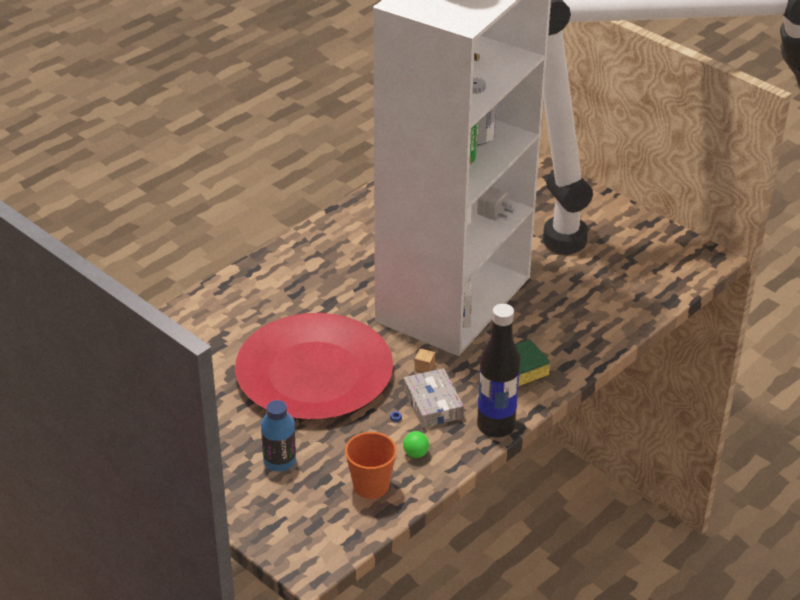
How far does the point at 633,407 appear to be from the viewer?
319.3 cm

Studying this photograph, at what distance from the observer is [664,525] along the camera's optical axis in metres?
3.249

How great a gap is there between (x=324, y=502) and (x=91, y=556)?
1.129 ft

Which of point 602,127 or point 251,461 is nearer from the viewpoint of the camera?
point 251,461

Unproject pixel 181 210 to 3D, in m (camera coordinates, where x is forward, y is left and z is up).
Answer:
(4.073, 0.563, 0.231)

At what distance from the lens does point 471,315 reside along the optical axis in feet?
8.691

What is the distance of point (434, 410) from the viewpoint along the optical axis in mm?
2442

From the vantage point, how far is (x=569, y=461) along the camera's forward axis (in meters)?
3.388

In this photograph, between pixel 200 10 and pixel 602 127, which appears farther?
pixel 200 10

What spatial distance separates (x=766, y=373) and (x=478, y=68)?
4.863 ft

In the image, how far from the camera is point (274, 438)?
7.655 ft

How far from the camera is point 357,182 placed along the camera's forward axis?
4.173 meters

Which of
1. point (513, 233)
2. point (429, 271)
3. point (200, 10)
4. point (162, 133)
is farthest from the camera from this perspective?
point (200, 10)

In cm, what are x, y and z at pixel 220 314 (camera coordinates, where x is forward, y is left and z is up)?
(265.8, 30.2, -2.4)

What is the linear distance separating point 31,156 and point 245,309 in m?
1.794

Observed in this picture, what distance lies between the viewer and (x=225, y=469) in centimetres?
238.1

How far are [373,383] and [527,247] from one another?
38.8cm
